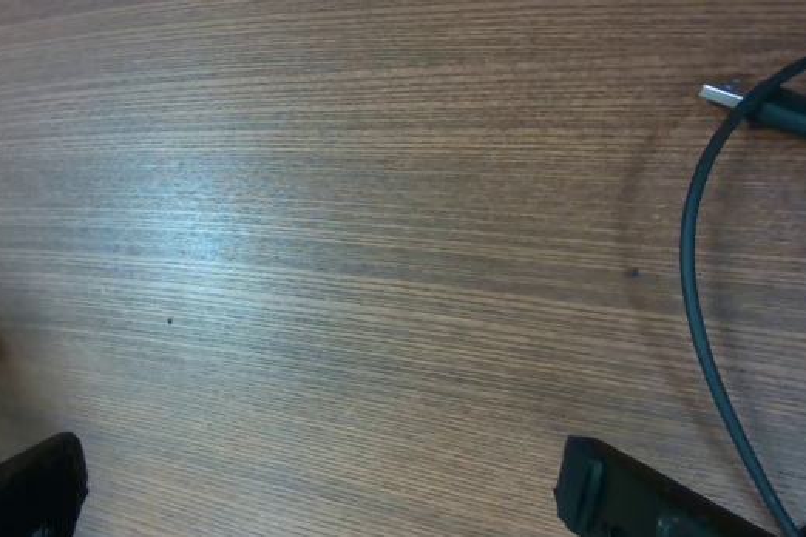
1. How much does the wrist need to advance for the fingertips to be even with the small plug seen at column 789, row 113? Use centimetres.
10.1 cm.
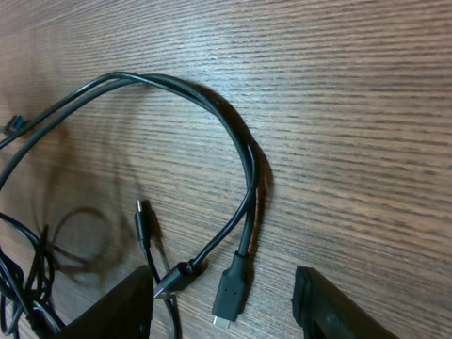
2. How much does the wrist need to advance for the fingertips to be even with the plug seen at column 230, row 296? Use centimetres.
3.2 cm.
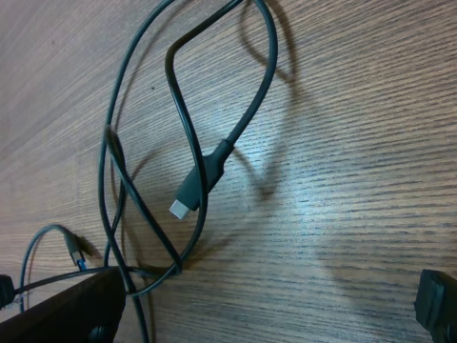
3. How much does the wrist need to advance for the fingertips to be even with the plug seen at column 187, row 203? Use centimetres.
5.5 cm.
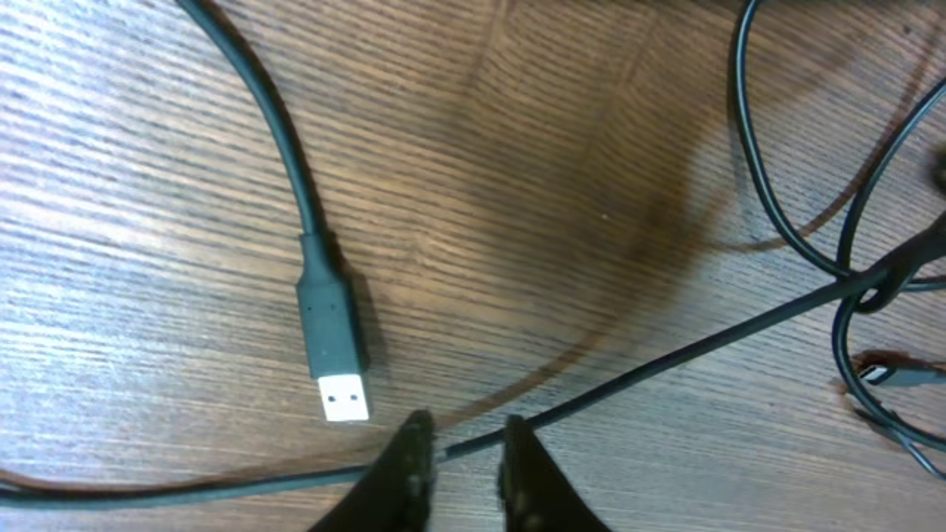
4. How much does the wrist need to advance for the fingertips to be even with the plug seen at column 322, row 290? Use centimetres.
3.2 cm.
